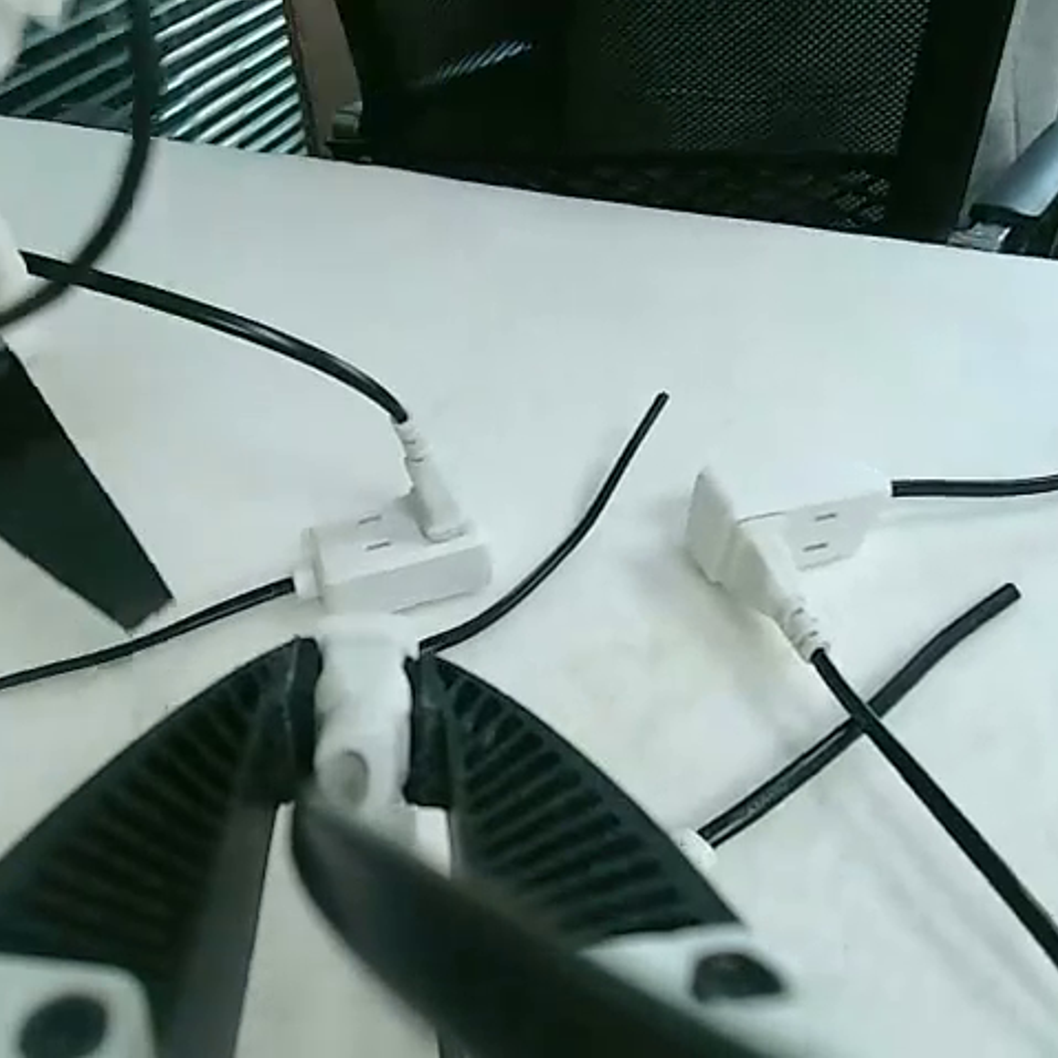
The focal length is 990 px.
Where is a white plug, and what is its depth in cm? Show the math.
Pixel: (765, 522)
Edges: (692, 501), (830, 561)
Size in the image = √((830 - 692)² + (561 - 501)²) = 150 px
Physical size ≈ 4.3 cm
Depth = focal length · physical size / size in the image = 990 · 4.3 / 150 = 28.4 cm
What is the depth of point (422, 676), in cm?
12.5
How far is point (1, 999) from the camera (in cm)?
7.1
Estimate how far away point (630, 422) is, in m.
0.342
